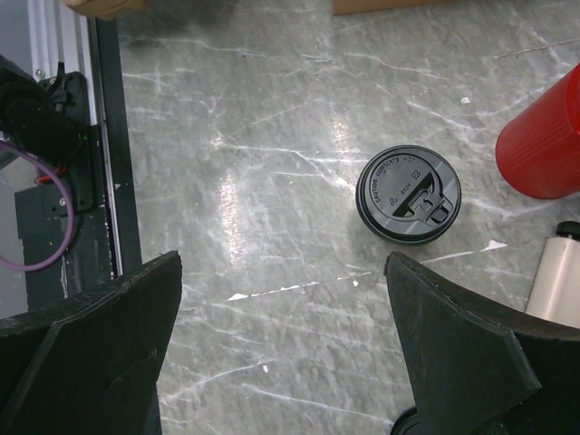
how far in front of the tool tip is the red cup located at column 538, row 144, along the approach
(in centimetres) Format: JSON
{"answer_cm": 18.6}
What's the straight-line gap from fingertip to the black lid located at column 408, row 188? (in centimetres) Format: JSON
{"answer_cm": 19.3}
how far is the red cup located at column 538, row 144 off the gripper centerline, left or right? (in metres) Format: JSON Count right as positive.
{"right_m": 0.233}
